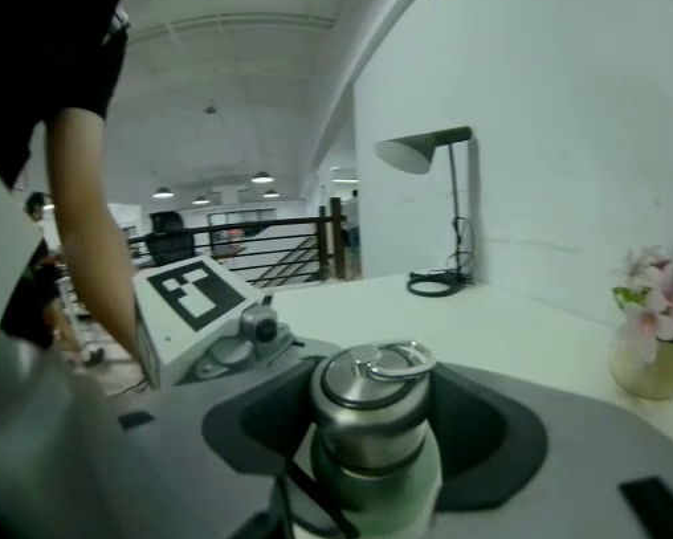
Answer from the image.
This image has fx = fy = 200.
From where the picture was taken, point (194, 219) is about 525.7 cm away.
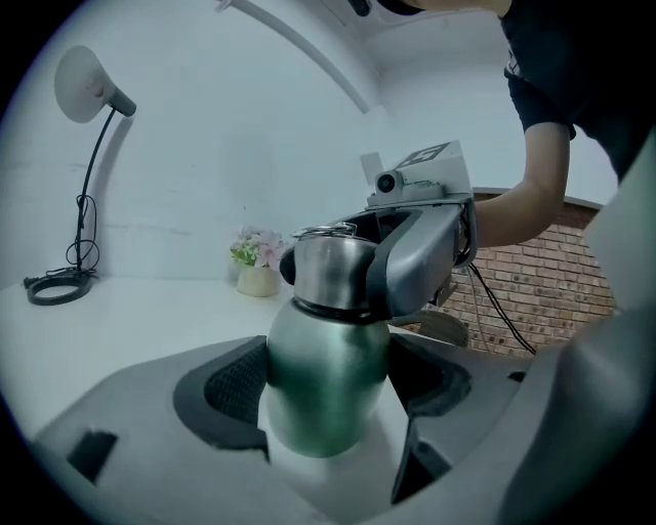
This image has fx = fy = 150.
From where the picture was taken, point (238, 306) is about 30.6 cm away.
